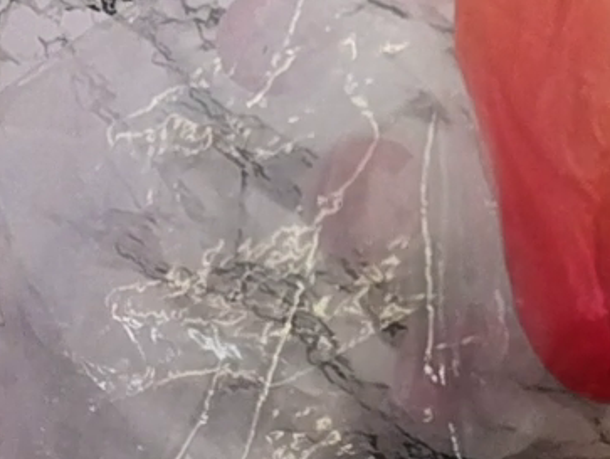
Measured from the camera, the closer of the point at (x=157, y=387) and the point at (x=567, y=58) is the point at (x=567, y=58).
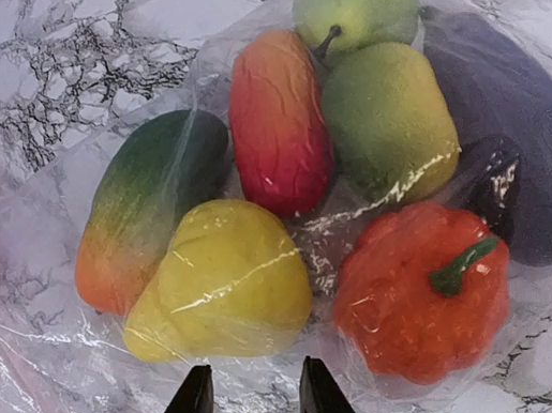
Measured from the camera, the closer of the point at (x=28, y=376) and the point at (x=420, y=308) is the point at (x=420, y=308).
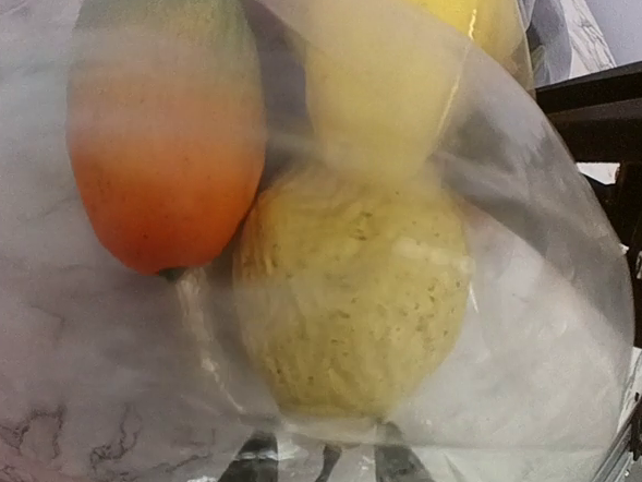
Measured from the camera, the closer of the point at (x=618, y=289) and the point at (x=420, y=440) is the point at (x=618, y=289).
